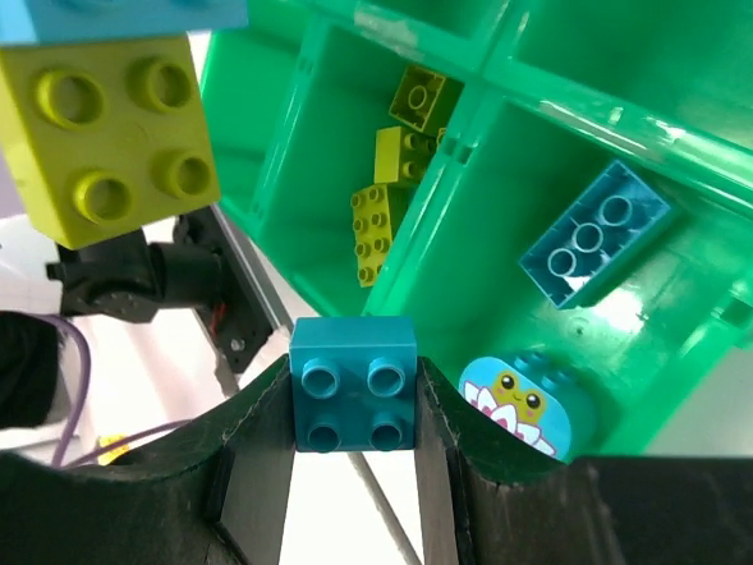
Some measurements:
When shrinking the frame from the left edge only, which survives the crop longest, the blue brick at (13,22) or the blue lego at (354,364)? the blue lego
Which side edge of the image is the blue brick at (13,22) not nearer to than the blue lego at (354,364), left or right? right
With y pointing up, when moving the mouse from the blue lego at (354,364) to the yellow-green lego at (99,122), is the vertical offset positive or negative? positive
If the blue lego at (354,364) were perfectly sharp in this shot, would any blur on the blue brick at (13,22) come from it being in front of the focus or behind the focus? in front of the focus
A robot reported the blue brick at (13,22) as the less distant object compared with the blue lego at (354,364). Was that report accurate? yes
